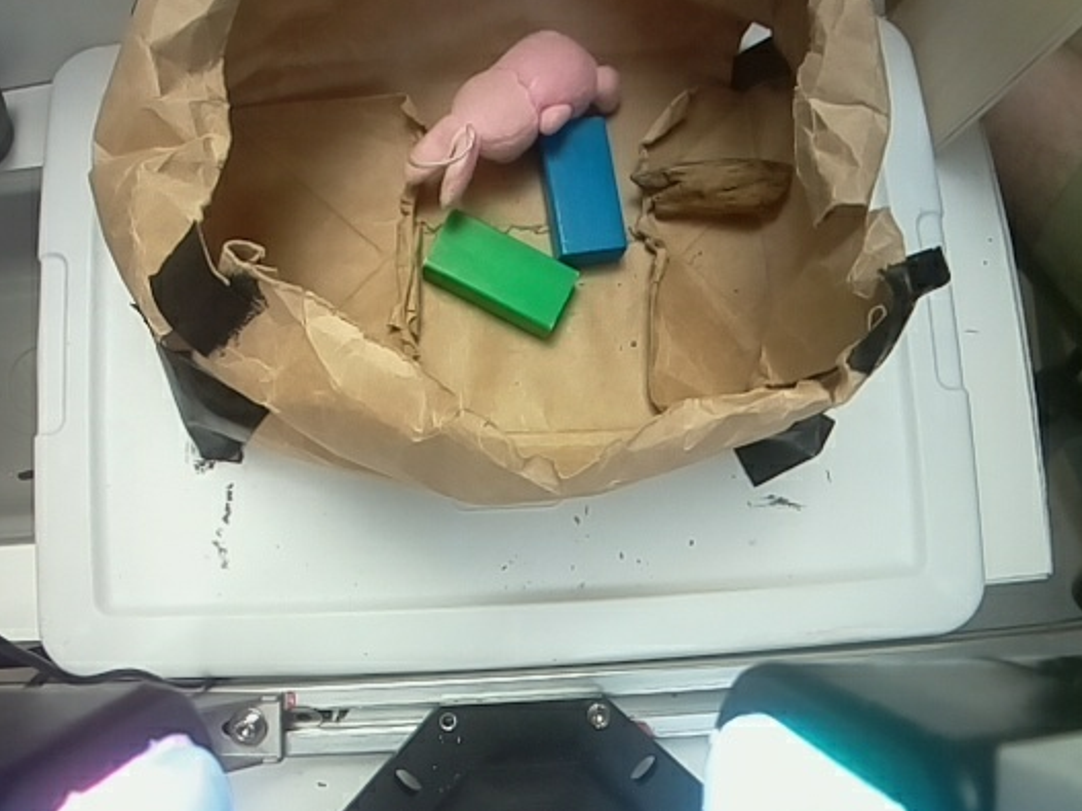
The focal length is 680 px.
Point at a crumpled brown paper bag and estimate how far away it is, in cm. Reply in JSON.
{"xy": [436, 428], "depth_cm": 16.7}
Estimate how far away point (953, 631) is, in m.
0.280
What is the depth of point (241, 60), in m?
0.276
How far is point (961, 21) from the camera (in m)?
0.252
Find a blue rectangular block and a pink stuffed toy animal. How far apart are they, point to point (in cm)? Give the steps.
Blue rectangular block: at (582, 187), depth: about 28.5 cm
Pink stuffed toy animal: at (516, 101), depth: about 26.5 cm
Gap in the image plane: about 4.0 cm
Depth gap = 28.5 - 26.5 = 2.0 cm
Straight-line distance = sqrt(gap in the image plane^2 + depth gap^2) = sqrt(4.0^2 + 2.0^2) = 4.5 cm
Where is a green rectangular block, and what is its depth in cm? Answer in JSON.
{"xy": [499, 272], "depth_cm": 28.4}
